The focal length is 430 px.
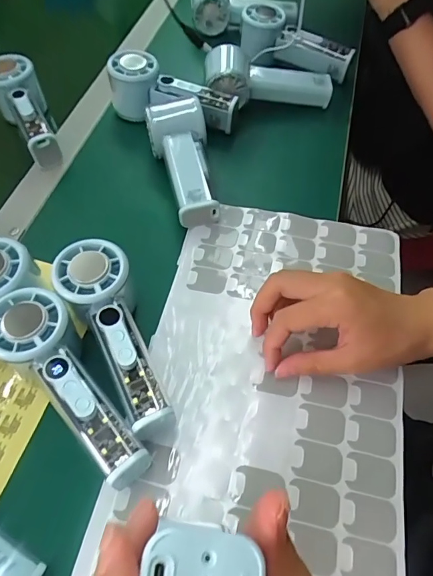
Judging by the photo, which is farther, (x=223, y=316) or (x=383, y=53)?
(x=383, y=53)

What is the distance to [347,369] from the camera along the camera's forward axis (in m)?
0.304

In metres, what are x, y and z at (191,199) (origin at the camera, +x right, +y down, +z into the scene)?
(-0.024, -0.083, 0.398)

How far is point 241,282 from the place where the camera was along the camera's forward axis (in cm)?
38.1

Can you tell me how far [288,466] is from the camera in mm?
297

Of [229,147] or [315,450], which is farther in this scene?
[229,147]

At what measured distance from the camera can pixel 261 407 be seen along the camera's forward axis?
1.049ft

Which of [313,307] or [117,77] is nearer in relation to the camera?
[313,307]

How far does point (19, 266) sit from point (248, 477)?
0.752 ft

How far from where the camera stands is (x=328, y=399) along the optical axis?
0.323m

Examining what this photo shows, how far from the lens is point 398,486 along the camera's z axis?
0.958ft

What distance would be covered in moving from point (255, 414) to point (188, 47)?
463 mm

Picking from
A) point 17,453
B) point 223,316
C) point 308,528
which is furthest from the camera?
point 223,316

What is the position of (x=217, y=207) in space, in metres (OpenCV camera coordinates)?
(0.001, -0.076, 0.400)

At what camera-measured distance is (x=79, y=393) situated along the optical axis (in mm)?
284

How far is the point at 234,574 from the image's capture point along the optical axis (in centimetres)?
13.7

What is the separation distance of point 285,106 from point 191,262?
0.844 feet

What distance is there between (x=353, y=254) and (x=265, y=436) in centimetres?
18.9

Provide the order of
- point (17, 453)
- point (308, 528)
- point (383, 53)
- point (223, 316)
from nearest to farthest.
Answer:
1. point (308, 528)
2. point (17, 453)
3. point (223, 316)
4. point (383, 53)

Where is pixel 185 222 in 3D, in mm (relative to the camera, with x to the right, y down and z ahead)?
(-30, -63, 408)

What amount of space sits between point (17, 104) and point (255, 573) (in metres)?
0.504

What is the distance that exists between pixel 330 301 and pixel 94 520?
21.9 centimetres

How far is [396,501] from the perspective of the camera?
0.940 feet
